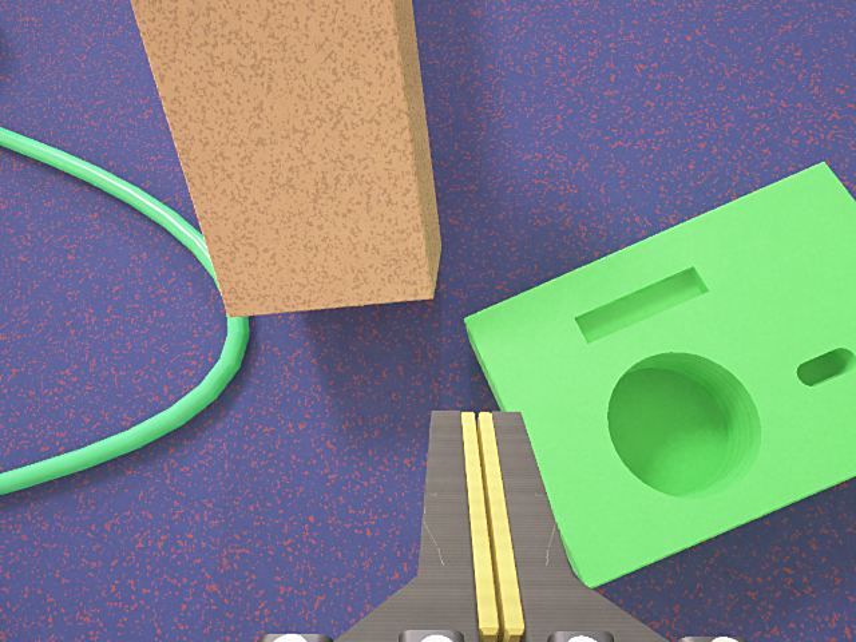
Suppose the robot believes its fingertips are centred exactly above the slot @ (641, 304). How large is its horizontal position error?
0.056 metres.

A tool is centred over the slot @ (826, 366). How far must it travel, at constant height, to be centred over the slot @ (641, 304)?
0.045 metres.

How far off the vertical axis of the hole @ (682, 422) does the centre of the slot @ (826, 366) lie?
0.037 metres.

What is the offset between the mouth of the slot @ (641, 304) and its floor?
0.004 metres.

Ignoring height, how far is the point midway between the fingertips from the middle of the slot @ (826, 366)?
0.086 metres.

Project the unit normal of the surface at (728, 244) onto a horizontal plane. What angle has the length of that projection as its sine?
0°.

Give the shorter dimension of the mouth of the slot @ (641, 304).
0.008 metres.

